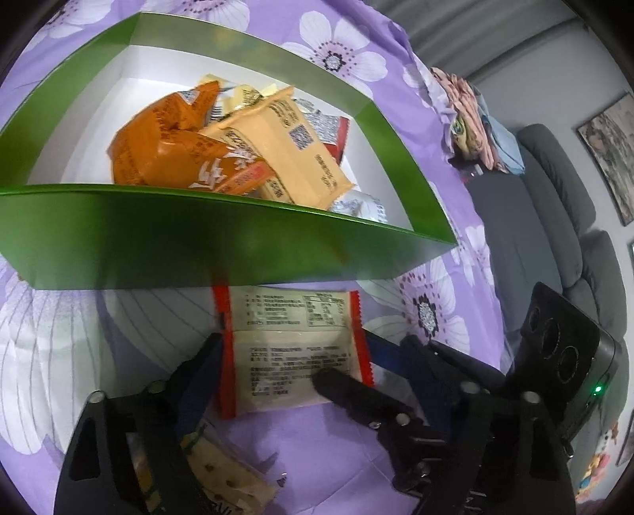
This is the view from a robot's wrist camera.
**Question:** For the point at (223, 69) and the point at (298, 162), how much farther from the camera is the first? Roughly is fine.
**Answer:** 3 cm

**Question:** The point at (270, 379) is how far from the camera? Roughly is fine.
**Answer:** 11 cm

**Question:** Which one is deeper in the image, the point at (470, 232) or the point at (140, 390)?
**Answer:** the point at (470, 232)

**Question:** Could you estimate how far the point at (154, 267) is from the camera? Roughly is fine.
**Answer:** 8 cm

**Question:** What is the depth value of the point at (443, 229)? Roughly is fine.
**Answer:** 18 cm

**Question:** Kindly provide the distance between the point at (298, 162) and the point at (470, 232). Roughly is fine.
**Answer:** 72 cm

